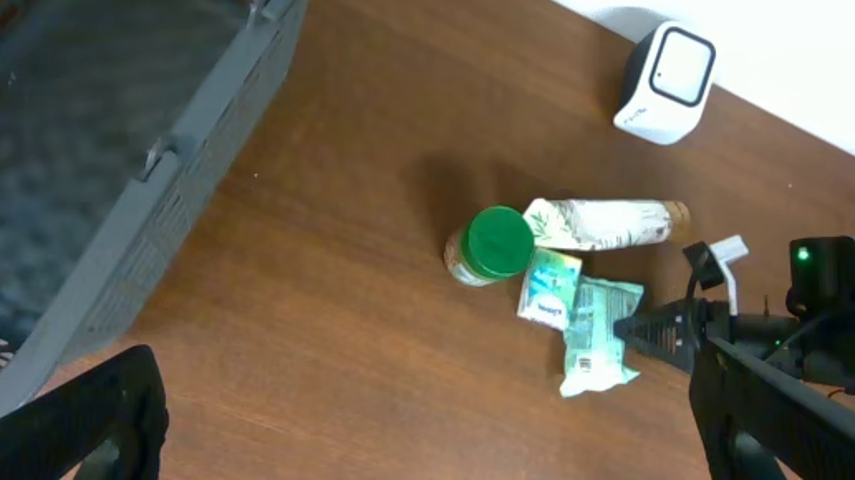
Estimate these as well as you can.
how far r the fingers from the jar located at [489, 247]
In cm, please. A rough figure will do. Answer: Roughly 41 centimetres.
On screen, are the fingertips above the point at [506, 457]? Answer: Yes.
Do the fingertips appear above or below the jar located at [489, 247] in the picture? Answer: Below.
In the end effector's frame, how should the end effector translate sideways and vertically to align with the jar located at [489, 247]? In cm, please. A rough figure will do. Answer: 5 centimetres right, then 20 centimetres down.
